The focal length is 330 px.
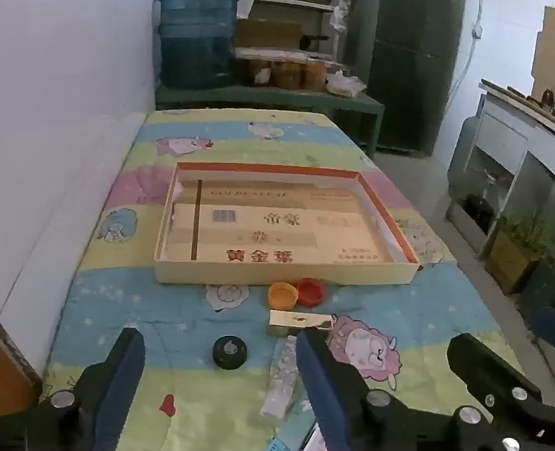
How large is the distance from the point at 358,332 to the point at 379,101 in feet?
6.848

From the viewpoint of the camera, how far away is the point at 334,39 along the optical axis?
190.9 centimetres

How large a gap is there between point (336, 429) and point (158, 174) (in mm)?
508

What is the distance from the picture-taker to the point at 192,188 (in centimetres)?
48.5

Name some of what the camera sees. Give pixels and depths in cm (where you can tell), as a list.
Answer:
- black cap (230, 352): 26.2 cm
- red cap (310, 291): 33.9 cm
- blue water jug (197, 35)
- dark fridge (408, 46): 186.1 cm
- gold box (298, 322)
- shallow cardboard box (285, 275): 34.0 cm

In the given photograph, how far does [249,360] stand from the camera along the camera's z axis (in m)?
0.270

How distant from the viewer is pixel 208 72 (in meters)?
0.993

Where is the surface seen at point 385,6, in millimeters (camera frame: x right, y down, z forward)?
(748, -1380, 1669)

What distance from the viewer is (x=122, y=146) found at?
0.541 metres

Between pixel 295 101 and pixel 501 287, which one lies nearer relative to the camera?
pixel 295 101

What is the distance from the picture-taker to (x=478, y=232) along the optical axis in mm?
1397

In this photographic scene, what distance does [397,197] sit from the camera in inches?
22.36

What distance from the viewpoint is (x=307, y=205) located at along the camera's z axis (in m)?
0.481

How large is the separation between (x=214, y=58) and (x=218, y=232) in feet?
2.721

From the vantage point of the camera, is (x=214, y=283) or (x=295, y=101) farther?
(x=295, y=101)

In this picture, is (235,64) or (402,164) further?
(402,164)

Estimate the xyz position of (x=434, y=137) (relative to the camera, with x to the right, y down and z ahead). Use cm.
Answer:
(126.6, -69.5, 233.9)

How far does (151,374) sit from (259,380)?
0.092 m
